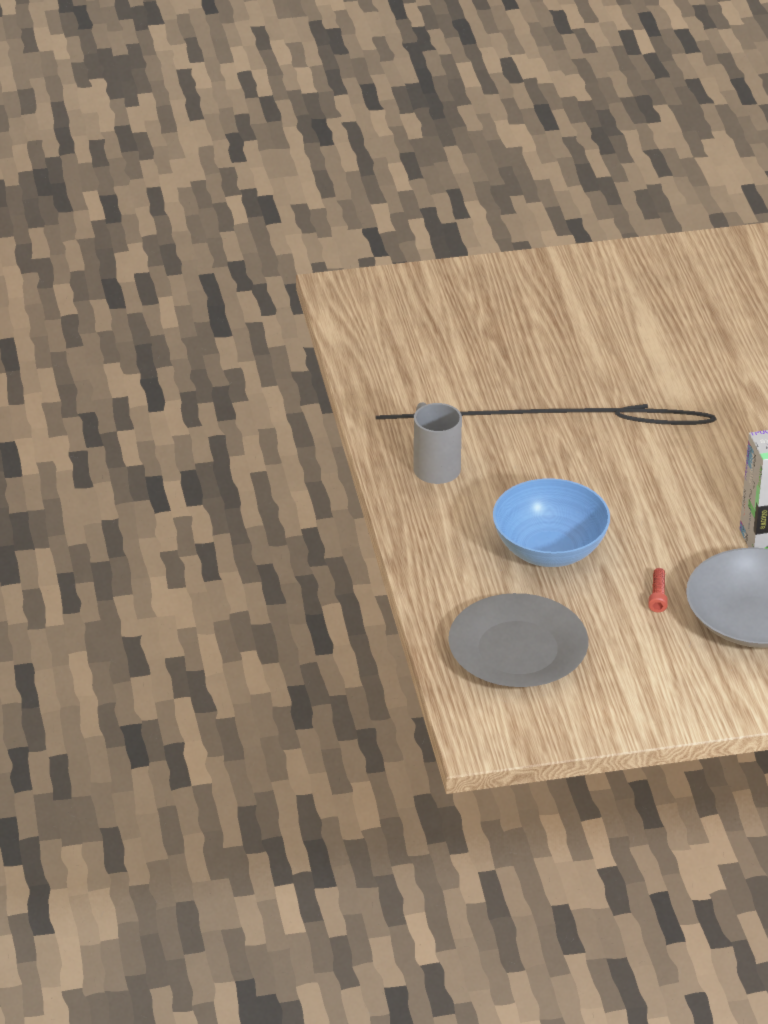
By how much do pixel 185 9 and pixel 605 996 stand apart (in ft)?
9.354

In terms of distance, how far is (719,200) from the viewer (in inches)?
234.49

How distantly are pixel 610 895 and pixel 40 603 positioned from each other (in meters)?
1.111

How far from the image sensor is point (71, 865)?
4587 mm

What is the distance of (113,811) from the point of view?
4.674 metres

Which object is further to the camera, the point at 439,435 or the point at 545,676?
the point at 439,435

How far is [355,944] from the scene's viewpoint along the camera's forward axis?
4.466 metres

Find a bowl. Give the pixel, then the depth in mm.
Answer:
(551, 521), 4117 mm

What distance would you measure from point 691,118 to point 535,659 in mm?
2509

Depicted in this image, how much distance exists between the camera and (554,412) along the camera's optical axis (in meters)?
4.312

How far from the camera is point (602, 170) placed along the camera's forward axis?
6.036 metres

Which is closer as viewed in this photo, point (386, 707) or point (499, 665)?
point (499, 665)

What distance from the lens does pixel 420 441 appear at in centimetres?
415.8

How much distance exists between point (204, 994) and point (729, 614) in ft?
3.242

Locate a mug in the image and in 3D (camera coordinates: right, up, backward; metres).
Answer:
[437,442], at (0.072, 0.094, -4.147)

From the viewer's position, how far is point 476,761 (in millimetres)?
3776

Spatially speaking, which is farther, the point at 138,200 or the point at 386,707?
the point at 138,200

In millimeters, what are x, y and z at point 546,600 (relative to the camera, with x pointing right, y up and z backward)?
(211, -115, -3981)

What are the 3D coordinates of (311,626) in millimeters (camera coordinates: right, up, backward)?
(-118, -186, -5000)
